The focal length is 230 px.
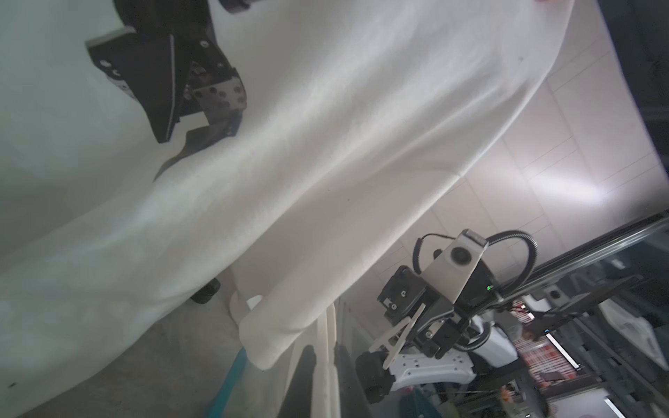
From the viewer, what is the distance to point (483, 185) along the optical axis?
27.63 inches

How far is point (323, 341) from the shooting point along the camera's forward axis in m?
0.088

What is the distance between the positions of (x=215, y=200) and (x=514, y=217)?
87.4 cm

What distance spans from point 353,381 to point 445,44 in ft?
0.558

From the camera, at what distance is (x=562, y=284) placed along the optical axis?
70.4 cm

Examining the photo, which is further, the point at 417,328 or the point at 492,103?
the point at 417,328

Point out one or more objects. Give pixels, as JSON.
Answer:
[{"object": "pale clothespin", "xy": [394, 336]}]

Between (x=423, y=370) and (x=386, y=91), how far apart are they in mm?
563

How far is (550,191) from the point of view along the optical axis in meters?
0.690

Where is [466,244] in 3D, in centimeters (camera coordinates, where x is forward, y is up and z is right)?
(29.0, -3.0, 17.6)

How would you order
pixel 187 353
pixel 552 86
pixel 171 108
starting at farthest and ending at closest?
pixel 552 86, pixel 187 353, pixel 171 108

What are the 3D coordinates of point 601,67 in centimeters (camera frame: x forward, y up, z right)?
(58.7, 35.7, 69.3)

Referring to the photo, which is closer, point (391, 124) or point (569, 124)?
point (391, 124)

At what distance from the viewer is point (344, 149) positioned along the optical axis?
14.5 centimetres

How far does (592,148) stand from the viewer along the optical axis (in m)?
0.646

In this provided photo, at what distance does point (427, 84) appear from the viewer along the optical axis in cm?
14.7

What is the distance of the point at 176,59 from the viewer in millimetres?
121

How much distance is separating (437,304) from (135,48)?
1.088 ft
